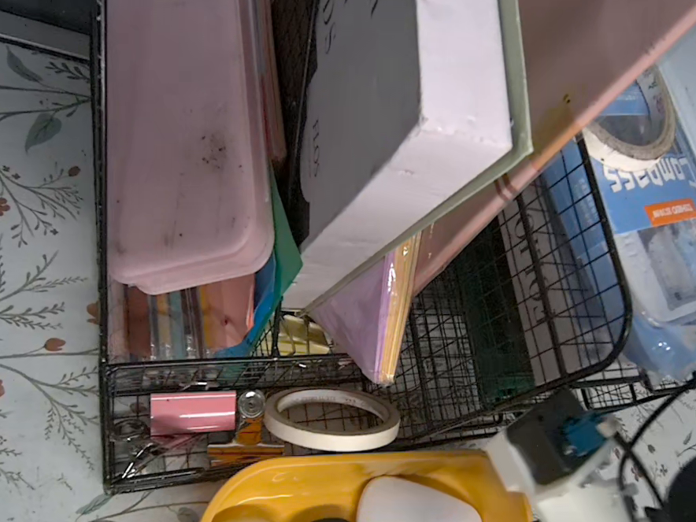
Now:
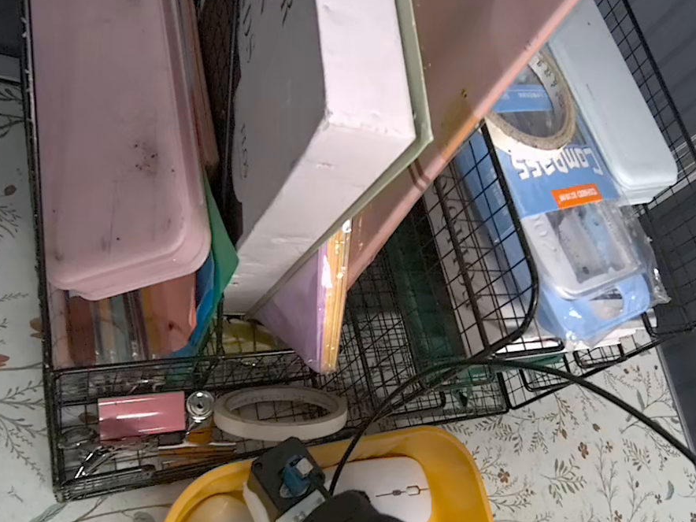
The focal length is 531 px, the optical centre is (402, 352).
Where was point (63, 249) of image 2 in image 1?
[125, 242]
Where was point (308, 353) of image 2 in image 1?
[365, 362]
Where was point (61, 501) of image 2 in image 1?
[109, 492]
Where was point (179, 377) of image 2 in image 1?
[232, 375]
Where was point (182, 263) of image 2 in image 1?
[244, 263]
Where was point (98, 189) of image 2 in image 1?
[163, 179]
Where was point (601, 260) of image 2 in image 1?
[693, 284]
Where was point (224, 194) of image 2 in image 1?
[290, 191]
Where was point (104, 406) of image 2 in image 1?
[156, 401]
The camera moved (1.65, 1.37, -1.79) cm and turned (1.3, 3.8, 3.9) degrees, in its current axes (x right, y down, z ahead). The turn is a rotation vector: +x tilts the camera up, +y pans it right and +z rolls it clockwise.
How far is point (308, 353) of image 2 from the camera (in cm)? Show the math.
Match in image 1: (365, 362)
Lens distortion: small
Corrected for the turn = (365, 362) rotated by (-1.3, -3.8, -3.9) degrees = (331, 378)
Parallax in y = 378 − 353 = 25 px
Pixels from centre = 378 − 352 = 26 px
Depth = (focal length × move down − pixels from centre × move ahead) ÷ parallax = (531 × 1.37 − 26 × (-1.79)) ÷ 25 = (727.47 − (-46.54)) ÷ 25 = 774.01 ÷ 25 = 31.0 cm
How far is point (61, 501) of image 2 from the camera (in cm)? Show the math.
Match in image 1: (109, 492)
Lens distortion: small, but non-square pixels can throw off triangulation
Depth ≈ 31.9 cm
